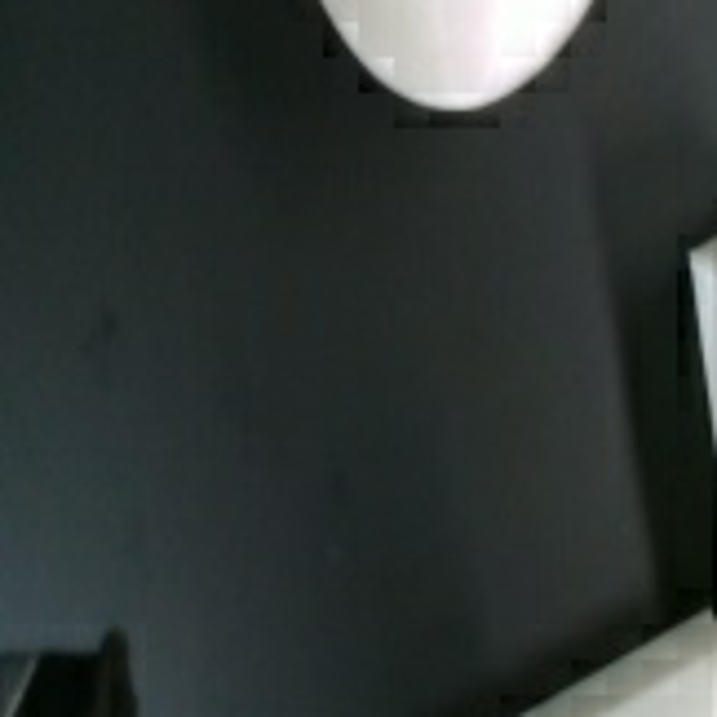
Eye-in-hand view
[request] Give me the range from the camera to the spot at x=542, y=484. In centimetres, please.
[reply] 16.2 centimetres
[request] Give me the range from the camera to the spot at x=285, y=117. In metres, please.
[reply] 0.148 metres
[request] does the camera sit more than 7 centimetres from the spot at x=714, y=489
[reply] Yes
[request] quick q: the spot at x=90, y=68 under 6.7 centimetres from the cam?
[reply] No
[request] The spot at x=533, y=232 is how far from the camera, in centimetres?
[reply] 15.4 centimetres
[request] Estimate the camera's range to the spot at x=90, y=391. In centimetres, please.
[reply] 15.5 centimetres
